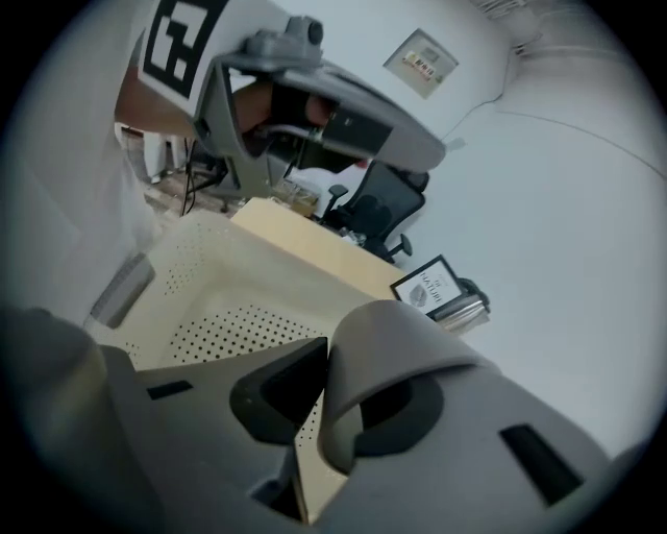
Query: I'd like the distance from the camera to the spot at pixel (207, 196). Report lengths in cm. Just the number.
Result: 109.6
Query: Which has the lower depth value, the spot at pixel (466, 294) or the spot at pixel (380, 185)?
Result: spot at pixel (466, 294)
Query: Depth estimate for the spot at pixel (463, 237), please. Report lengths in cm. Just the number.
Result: 75.0
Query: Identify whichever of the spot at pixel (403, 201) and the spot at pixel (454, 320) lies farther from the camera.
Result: spot at pixel (403, 201)
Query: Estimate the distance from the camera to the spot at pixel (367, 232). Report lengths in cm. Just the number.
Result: 109.9
